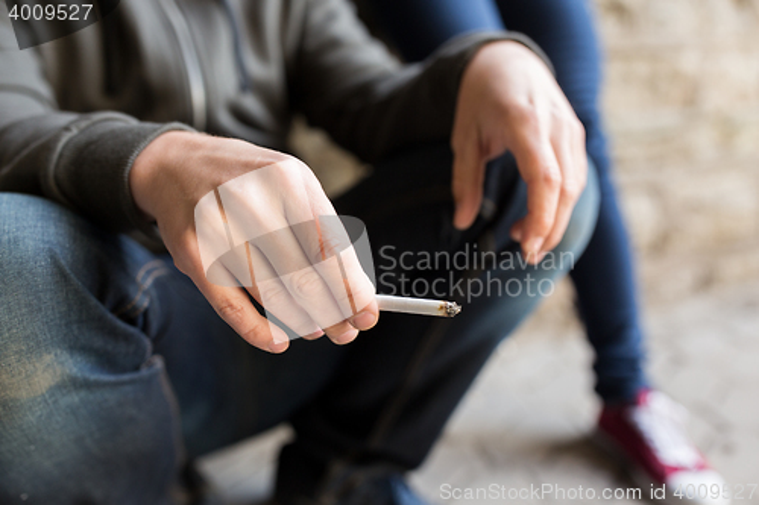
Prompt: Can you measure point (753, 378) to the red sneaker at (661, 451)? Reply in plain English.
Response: I'd say 28 centimetres.

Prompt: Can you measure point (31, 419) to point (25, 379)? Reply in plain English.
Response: I'd say 3 centimetres.

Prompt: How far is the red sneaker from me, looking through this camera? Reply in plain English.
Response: The camera is 68 centimetres from the red sneaker.

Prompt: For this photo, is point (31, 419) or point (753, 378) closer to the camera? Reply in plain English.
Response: Point (31, 419), I think.

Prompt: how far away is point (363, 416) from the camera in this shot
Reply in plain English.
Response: It's roughly 59 centimetres from the lens.

